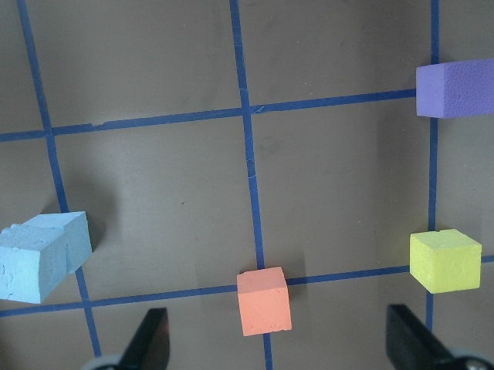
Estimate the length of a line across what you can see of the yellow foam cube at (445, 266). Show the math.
True span ≈ 7.8 cm
Edges: (442, 230), (448, 290)
Span in pixels = √((448 - 442)² + (290 - 230)²) = 60 px
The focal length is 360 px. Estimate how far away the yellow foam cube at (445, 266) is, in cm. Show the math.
Distance from the camera = focal length × true span / span in pixels = 360 × 7.8 / 60 = 46.8 cm
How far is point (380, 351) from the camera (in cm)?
53.0
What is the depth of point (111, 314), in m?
0.50
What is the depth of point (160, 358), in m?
0.13
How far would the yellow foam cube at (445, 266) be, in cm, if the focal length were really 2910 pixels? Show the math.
Distance from the camera = focal length × true span / span in pixels = 2910 × 7.8 / 60 = 378.3 cm
